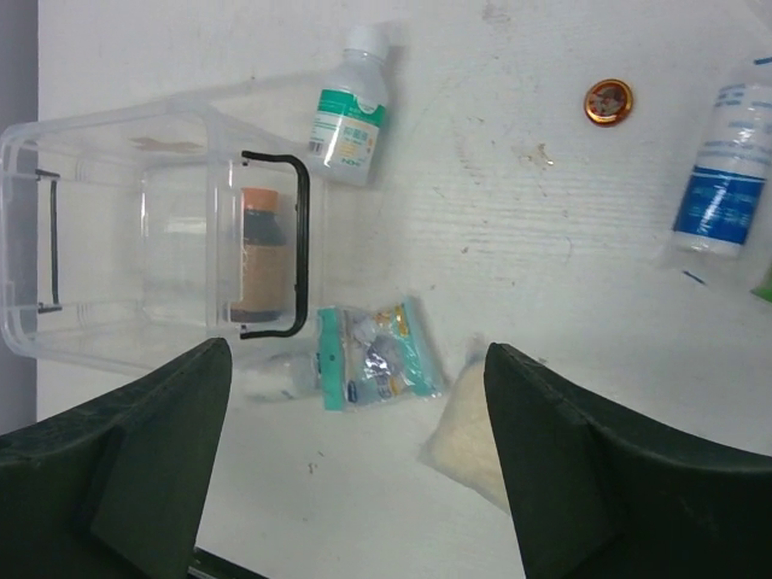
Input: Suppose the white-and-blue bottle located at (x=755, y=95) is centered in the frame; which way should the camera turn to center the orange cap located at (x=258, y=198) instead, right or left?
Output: Left.
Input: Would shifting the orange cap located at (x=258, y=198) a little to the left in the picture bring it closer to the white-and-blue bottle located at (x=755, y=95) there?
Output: No.
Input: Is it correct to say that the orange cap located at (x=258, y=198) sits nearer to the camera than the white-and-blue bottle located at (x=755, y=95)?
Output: No.
